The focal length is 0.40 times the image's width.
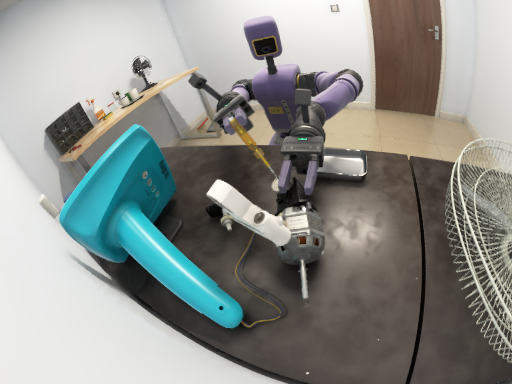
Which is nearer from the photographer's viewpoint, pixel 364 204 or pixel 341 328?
pixel 341 328

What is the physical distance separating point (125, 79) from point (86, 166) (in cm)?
133.0

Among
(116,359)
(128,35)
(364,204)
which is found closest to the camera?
(116,359)

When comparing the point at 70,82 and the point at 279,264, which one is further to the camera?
the point at 70,82

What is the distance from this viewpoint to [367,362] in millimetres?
177

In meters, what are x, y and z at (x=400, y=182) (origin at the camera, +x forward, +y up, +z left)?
(0.365, 0.020, -0.309)

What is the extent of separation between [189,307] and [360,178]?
40.8 cm

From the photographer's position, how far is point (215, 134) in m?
2.407

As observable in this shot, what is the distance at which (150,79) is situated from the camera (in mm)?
2038

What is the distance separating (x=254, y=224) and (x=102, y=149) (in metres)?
2.201

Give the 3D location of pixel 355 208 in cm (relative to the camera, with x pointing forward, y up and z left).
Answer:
(35.8, -3.1, -18.8)

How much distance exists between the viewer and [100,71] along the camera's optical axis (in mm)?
1440

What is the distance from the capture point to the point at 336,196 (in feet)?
1.282

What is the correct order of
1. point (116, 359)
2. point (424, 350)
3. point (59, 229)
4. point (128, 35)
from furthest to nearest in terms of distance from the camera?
point (128, 35), point (59, 229), point (424, 350), point (116, 359)

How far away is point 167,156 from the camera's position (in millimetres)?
718

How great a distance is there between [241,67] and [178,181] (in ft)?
7.577

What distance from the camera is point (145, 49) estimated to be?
6.031ft

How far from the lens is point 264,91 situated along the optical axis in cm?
73.5

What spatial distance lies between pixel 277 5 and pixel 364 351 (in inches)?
101.18

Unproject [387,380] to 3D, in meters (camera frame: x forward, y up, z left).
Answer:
(0.147, -0.246, -0.172)

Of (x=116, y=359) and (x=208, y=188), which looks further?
(x=208, y=188)

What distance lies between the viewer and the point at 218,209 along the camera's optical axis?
427 millimetres

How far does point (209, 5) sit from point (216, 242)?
2.735 metres
